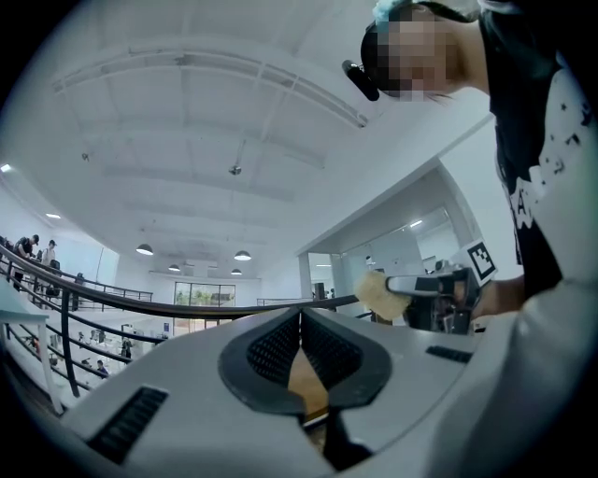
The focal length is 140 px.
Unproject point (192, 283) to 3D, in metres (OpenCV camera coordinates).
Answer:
(-5.053, 2.150, 5.680)

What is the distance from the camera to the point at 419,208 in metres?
2.705

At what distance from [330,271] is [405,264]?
255.1 cm

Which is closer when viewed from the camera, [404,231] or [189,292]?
[404,231]

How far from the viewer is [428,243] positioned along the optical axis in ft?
12.592

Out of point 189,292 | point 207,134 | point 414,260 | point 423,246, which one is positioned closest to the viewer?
point 207,134

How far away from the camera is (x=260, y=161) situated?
2857mm

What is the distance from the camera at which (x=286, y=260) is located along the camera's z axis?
492.4 cm

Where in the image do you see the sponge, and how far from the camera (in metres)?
[374,291], 0.197 metres

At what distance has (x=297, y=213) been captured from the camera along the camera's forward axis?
397.7 centimetres

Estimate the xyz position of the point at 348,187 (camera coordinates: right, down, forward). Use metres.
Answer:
(0.868, -0.905, 2.317)

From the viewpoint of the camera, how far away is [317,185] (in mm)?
3171

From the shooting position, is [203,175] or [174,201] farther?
[174,201]

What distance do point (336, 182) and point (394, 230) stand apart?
2.268 meters

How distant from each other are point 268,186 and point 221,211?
1.906m

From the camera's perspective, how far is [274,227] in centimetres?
530.0

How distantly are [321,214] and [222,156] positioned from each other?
2.491 metres

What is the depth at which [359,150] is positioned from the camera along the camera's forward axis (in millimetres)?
2082
